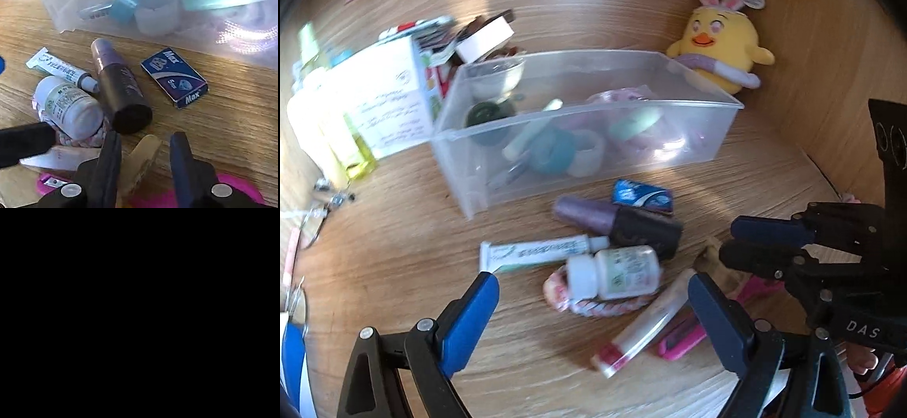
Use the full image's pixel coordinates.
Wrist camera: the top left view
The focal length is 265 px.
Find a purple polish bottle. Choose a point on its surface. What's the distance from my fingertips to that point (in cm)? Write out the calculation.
Where the fingertips would meet: at (144, 149), depth: about 12.9 cm
Purple polish bottle: at (117, 87), depth: about 16.3 cm
Forward = object depth - fingertip depth = 16.3 - 12.9 = 3.4 cm
Right of the fingertips: about -1.6 cm
Down from the fingertips: about -3.0 cm
Distance = sqrt(forward^2 + right^2 + down^2) = sqrt(3.4^2 + (-1.6)^2 + (-3.0)^2) = 4.8 cm
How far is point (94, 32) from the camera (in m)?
0.250
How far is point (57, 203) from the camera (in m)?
0.070
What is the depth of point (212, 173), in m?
0.088
